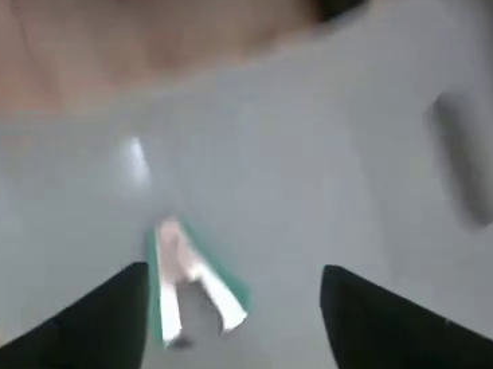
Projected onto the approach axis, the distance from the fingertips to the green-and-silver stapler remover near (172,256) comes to 3 inches.
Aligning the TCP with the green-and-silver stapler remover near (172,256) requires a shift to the left.
